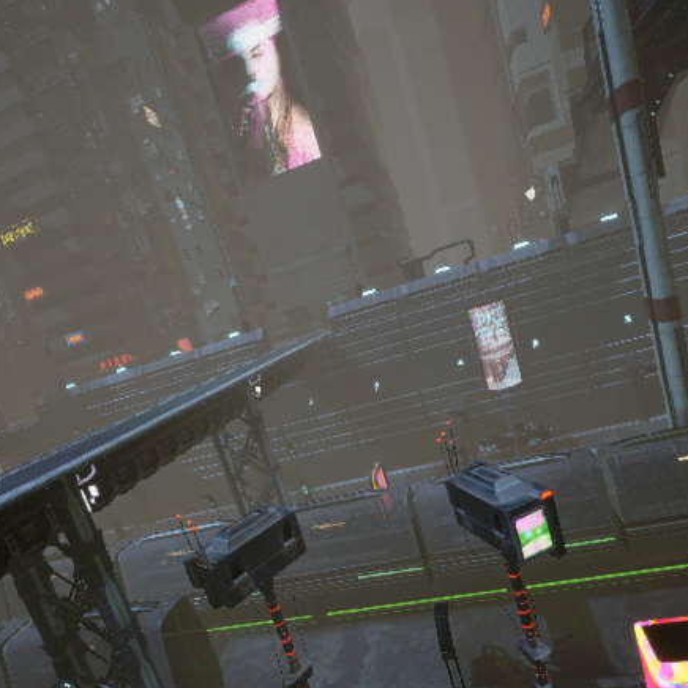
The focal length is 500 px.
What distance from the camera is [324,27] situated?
5053 centimetres

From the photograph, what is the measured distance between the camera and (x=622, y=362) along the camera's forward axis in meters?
35.6

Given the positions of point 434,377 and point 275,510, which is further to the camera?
point 434,377

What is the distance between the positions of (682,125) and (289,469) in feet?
214

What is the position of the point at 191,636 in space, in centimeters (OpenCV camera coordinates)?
(-629, 1212, 1957)

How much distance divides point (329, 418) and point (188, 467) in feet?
46.1

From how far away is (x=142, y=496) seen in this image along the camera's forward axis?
45.2m

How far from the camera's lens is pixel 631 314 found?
35269 millimetres

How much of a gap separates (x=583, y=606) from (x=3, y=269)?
65.4 m

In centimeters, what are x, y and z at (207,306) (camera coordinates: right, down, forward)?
(-1476, -365, 5549)

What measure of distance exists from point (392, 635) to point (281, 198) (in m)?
40.2

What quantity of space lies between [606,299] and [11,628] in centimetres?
4334

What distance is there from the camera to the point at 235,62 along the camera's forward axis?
67.7m

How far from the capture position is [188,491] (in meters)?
44.9

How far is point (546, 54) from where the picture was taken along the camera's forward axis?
5185 centimetres

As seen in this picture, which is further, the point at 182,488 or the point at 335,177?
the point at 335,177

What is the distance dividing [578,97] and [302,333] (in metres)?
30.8

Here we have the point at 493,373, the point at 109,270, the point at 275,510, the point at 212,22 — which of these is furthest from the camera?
the point at 212,22

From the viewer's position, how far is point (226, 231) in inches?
2408

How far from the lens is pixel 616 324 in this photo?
35.6 metres

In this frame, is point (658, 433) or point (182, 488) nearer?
point (658, 433)

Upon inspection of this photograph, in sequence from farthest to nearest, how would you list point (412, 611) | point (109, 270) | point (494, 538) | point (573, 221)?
point (109, 270)
point (573, 221)
point (412, 611)
point (494, 538)

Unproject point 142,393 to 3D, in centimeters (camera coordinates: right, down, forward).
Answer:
(-1765, 460, 4413)
